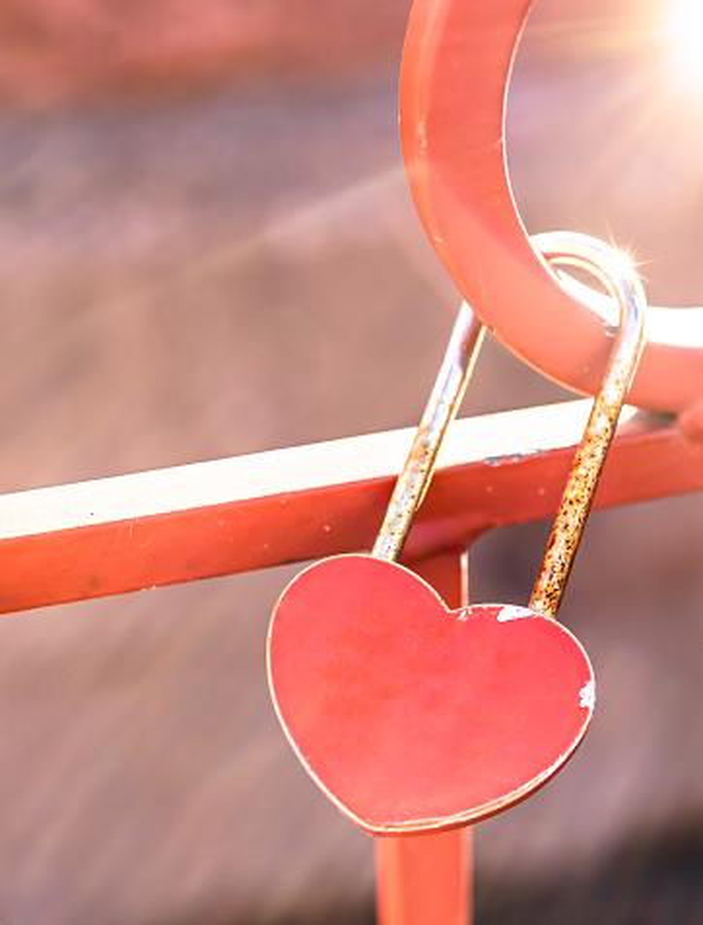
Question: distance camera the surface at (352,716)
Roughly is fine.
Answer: 8 in

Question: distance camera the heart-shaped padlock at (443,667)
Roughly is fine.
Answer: 8 in

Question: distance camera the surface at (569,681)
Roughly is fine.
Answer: 8 in

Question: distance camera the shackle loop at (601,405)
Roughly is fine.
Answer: 9 in

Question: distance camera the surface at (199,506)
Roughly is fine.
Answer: 9 in

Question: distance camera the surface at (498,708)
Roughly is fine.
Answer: 8 in

